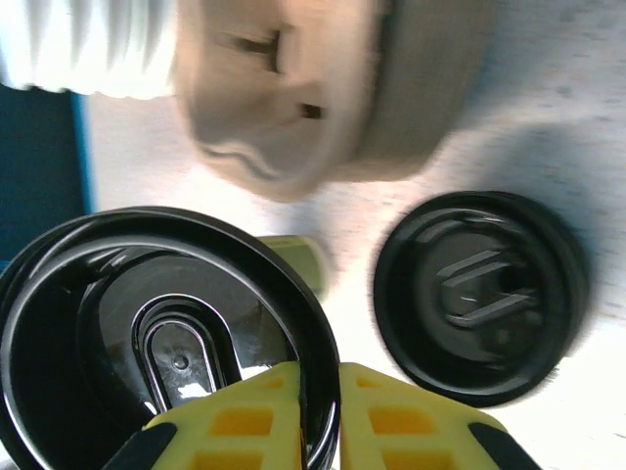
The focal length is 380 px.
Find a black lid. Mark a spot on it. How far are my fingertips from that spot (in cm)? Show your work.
Where the fingertips would meet: at (320, 381), depth ≈ 9.3 cm
Black lid: at (481, 278), depth ≈ 16.8 cm
Forward = object depth − fingertip depth = 16.8 − 9.3 = 7.5 cm
Right of the fingertips ≈ 7.2 cm
Down from the fingertips ≈ -1.7 cm
Distance = √(forward² + right² + down²) = √(7.5² + 7.2² + (-1.7)²) = 10.5 cm
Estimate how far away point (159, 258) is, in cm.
10.3
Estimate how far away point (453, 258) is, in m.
0.18
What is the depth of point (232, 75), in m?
0.17
